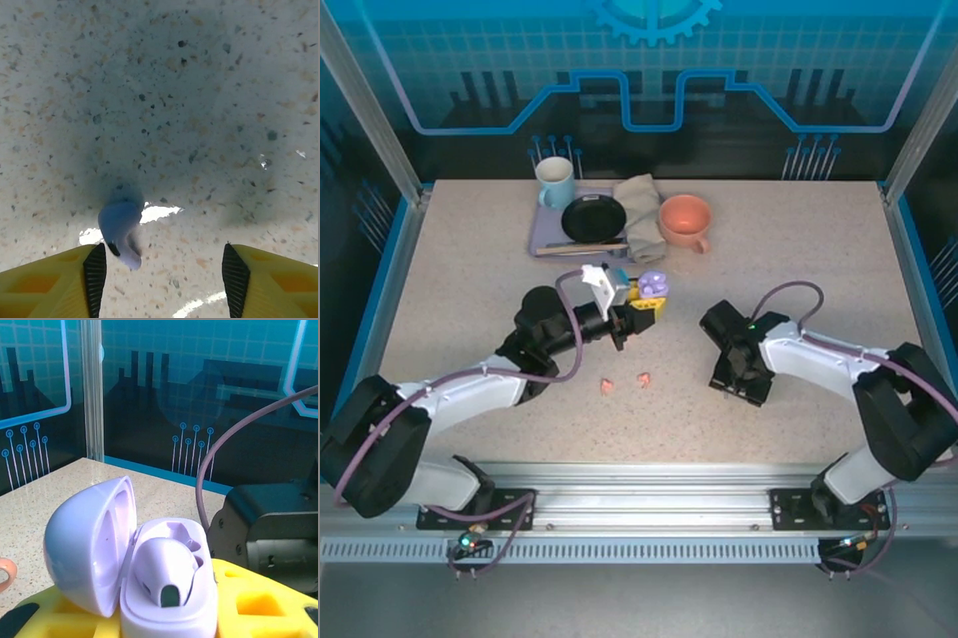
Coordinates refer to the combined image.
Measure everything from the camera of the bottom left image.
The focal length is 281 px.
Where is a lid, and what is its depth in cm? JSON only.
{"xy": [85, 541], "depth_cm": 5.3}
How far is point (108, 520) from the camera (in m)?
0.07
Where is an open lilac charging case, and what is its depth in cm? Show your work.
Location: (167, 587)
Opposite edges: (63, 504), (215, 629)
Size in pixels = sqrt((215 - 63)^2 + (629 - 504)^2) = 197 px
Physical size ≈ 4.2 cm
Depth = focal length * physical size / size in pixels = 281 * 4.2 / 197 = 6.0 cm
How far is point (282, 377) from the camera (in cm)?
59.4
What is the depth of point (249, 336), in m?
0.59
